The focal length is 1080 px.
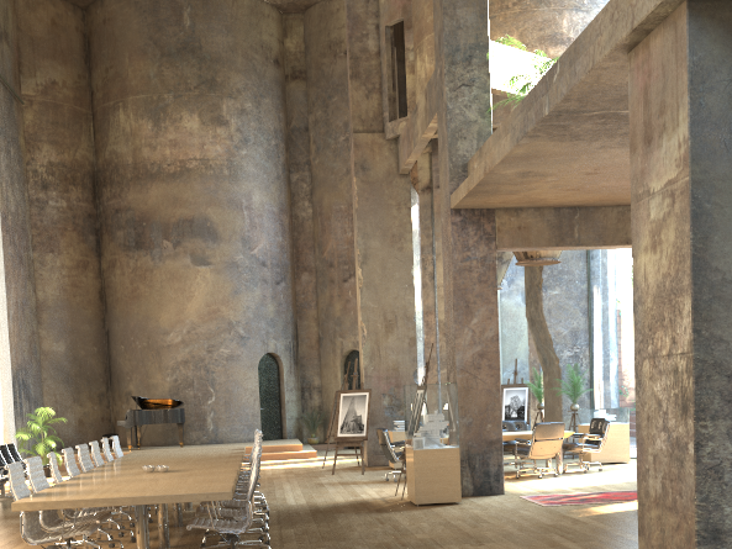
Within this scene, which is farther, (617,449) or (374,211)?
(374,211)

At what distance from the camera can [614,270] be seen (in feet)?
109

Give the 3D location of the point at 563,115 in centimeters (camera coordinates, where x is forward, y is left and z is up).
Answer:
(1005, -176, 139)

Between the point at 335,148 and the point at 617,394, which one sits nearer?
the point at 335,148

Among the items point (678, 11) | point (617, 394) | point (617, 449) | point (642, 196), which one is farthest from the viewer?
point (617, 394)

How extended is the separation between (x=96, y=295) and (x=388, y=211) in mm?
10455

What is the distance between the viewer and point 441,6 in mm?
15177

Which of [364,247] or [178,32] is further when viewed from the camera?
[178,32]

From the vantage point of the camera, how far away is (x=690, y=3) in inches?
285

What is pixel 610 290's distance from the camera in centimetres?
3229

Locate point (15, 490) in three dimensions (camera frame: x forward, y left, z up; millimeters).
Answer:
(8315, 2702, -1651)

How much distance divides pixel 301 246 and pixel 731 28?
2321cm

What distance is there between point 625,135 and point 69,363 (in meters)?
20.0

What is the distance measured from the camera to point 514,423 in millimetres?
18866

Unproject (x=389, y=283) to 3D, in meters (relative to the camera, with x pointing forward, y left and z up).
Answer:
(21.68, -0.46, -0.19)

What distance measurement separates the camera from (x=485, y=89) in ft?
49.4

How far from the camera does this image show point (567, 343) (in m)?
21.4

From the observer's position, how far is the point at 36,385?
1048 inches

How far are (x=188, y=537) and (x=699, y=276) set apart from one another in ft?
21.5

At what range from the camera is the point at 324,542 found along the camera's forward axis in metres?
10.5

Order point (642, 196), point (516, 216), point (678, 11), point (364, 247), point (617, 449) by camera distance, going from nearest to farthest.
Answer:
1. point (678, 11)
2. point (642, 196)
3. point (516, 216)
4. point (617, 449)
5. point (364, 247)

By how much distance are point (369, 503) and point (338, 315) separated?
49.5ft

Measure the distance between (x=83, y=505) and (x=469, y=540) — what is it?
12.7 feet
